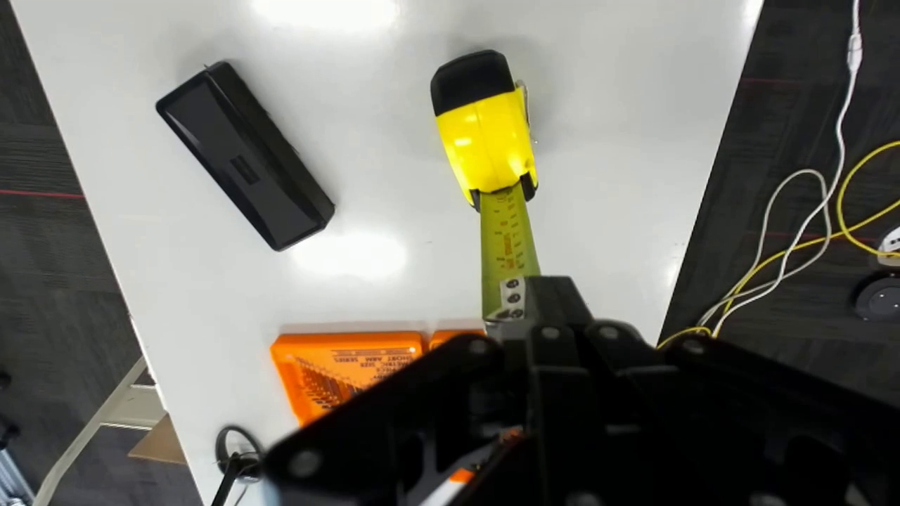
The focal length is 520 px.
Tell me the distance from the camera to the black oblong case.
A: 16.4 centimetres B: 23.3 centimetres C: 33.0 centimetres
C

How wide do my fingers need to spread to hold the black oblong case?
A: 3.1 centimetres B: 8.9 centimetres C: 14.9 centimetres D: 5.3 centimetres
D

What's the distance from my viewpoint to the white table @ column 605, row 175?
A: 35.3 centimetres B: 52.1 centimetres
A

